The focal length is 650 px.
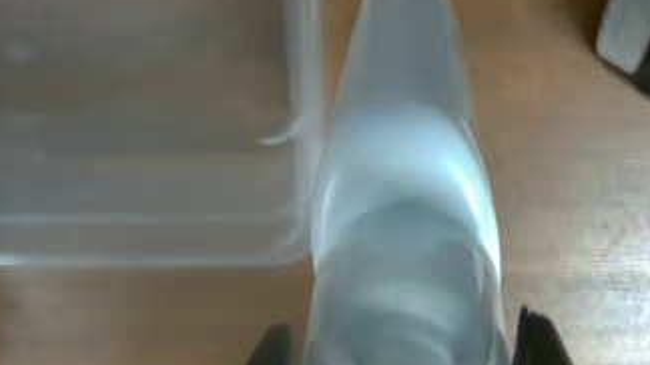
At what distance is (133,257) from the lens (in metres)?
0.37

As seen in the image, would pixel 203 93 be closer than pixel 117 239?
Yes

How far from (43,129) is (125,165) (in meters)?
0.05

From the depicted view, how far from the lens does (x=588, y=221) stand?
333mm

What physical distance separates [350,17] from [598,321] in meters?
0.21

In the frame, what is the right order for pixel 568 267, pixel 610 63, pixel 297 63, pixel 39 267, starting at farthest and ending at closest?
pixel 39 267 → pixel 568 267 → pixel 297 63 → pixel 610 63

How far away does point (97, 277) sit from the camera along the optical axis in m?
0.38

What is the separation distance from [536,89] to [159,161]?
195 mm

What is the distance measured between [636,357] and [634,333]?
0.02m

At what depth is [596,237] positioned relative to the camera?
33.6 cm

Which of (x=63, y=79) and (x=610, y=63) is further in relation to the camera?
(x=63, y=79)

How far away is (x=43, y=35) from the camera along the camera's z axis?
32.6 centimetres

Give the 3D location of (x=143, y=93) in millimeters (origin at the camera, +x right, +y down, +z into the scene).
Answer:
(-91, -46, 332)

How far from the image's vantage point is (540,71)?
307mm

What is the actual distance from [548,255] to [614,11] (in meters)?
0.13

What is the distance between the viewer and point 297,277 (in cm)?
36.3

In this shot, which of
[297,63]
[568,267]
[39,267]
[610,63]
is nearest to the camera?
[610,63]

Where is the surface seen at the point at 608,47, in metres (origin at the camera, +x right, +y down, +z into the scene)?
(0.125, -0.059, 0.275)

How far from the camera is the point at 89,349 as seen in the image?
0.39 meters

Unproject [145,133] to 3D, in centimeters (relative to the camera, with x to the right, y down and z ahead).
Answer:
(-9.2, -2.6, 34.0)

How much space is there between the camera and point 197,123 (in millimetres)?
335

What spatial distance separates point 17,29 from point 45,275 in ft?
0.45
